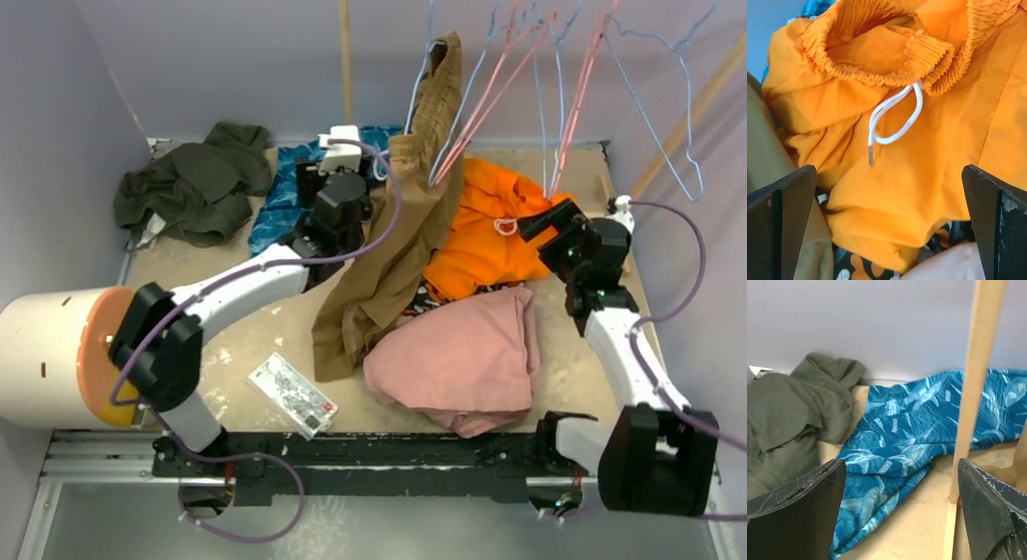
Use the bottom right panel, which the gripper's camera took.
<question>The distance from the gripper fingertips to the wooden post near (975,385) is what? A rough figure will do. Answer in a sentence.</question>
<answer>The straight-line distance between the gripper tips and the wooden post near (975,385) is 68 mm.</answer>
